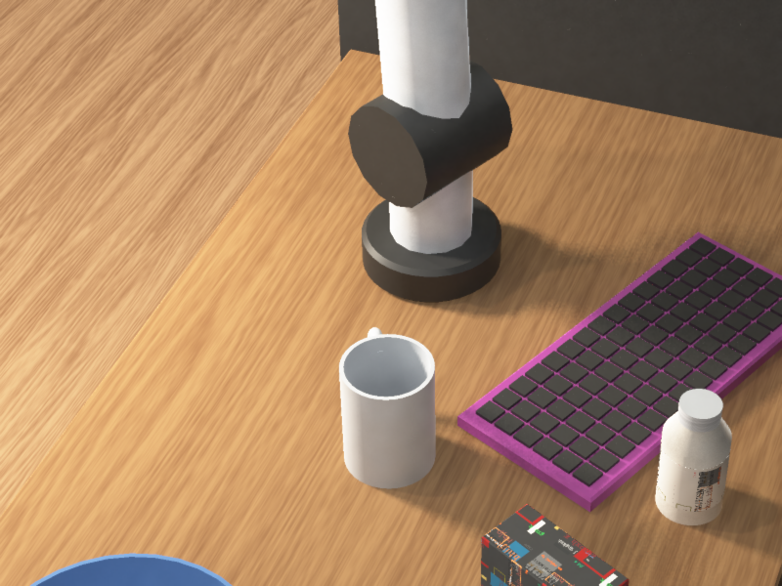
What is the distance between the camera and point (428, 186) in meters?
1.411

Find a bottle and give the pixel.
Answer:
[694,460]

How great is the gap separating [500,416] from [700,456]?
0.574 feet

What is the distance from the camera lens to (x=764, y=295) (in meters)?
1.471

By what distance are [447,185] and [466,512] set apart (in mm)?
271

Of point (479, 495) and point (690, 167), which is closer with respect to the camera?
point (479, 495)

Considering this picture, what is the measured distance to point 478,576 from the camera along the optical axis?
4.194 feet

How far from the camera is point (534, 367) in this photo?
1.413 metres

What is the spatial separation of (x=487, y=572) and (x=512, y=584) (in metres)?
0.023

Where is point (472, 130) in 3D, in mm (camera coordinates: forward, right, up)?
(1422, 64, 127)

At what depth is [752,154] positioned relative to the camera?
1642 millimetres

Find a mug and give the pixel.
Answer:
(388, 425)

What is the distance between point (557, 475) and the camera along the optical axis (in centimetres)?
133.1

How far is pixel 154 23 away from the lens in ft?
10.335

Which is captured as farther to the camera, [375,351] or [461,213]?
[461,213]

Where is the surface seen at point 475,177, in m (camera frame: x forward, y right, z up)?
(1.626, 0.075, 0.103)

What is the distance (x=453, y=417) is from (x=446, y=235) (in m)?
0.165

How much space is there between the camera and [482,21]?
5.597 feet

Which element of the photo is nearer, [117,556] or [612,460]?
[117,556]
